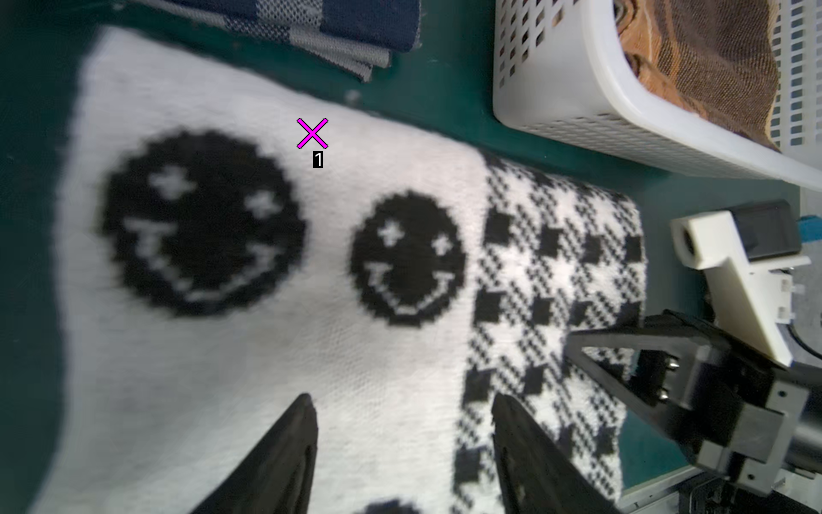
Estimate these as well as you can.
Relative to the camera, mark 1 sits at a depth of 0.136 m.
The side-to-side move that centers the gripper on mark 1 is 0.045 m to the left.
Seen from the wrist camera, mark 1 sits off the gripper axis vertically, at 0.074 m up.
